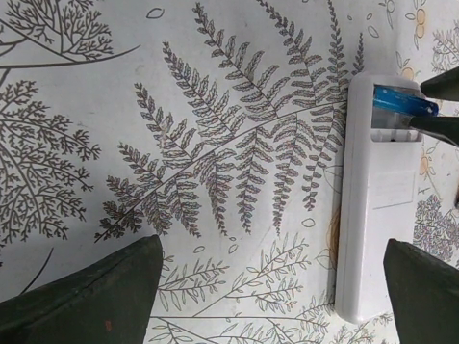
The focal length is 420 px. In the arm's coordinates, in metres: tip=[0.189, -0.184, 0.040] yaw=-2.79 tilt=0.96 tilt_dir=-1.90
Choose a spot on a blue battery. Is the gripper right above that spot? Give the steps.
Blue battery: pixel (395, 100)
Spot straight below the gripper: (221, 233)
Offset right in the picture ~ 0.095 m
Offset up in the picture ~ 0.057 m
Picture right, in the arm's axes = (cos(yaw), sin(yaw)) = (cos(-2.79), sin(-2.79)) = (-0.939, -0.344)
Picture up, in the arm's axes = (-sin(yaw), cos(yaw)) = (0.344, -0.939)
Move = offset right * picture right + offset up * picture up = 0.095 * (-0.939, -0.344) + 0.057 * (0.344, -0.939) = (-0.070, -0.086) m
New position = tip + move = (0.189, -0.184) + (-0.070, -0.086) = (0.119, -0.270) m
Length of the move = sqrt((-0.070)**2 + (-0.086)**2) = 0.111 m
Lined up (within 0.02 m)? 0.111 >= 0.02, so no
